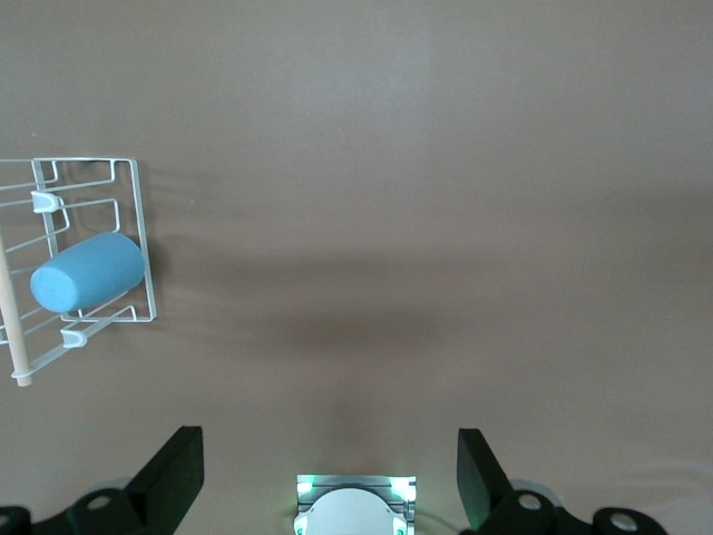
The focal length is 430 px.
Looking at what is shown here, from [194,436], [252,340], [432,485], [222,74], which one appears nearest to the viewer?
[194,436]

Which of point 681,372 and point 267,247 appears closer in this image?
point 267,247

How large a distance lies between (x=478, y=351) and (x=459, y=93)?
367 mm

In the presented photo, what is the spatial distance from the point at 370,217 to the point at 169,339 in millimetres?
354

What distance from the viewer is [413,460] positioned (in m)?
0.709

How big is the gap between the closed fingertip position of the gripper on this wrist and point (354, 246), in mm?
454

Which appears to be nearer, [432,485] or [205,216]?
[205,216]

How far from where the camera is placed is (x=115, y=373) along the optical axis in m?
0.667

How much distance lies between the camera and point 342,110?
556 millimetres

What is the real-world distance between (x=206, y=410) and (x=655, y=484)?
0.754 metres

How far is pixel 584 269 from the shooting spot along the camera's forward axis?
0.614 m

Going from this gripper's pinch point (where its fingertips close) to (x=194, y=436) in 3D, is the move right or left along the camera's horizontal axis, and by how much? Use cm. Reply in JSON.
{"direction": "left", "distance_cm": 4.6}

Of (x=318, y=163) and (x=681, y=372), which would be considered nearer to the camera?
(x=318, y=163)

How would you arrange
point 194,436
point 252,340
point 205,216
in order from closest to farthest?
point 194,436 < point 205,216 < point 252,340

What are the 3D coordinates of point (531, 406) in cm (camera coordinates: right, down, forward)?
(27.1, 21.1, 67.8)

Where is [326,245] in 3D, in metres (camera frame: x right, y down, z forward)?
(-0.046, -0.037, 0.607)

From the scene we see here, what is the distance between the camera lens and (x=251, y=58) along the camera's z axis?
539mm

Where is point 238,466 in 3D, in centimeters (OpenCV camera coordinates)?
(-20.1, 32.3, 71.4)

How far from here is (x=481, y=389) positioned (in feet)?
2.198

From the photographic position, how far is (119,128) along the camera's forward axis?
0.564 m

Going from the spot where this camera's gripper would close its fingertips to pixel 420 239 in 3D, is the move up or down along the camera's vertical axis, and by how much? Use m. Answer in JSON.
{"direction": "up", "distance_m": 0.109}

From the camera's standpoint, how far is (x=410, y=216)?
0.595 meters

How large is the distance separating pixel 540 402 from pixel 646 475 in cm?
23.8

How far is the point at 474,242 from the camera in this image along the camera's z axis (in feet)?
1.981

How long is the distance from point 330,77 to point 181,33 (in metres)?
0.192

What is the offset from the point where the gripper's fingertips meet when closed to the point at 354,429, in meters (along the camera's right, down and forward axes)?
(0.002, 0.190, 0.528)

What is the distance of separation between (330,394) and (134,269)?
335mm
